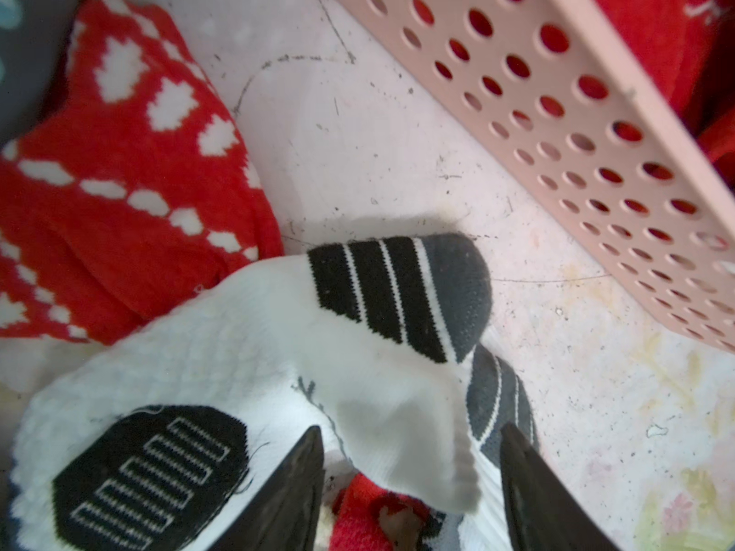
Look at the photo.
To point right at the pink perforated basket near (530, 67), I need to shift 31 mm right and 95 mm up.
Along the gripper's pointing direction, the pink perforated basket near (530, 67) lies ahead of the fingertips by 34 mm.
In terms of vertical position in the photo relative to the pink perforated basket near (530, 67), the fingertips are further down.
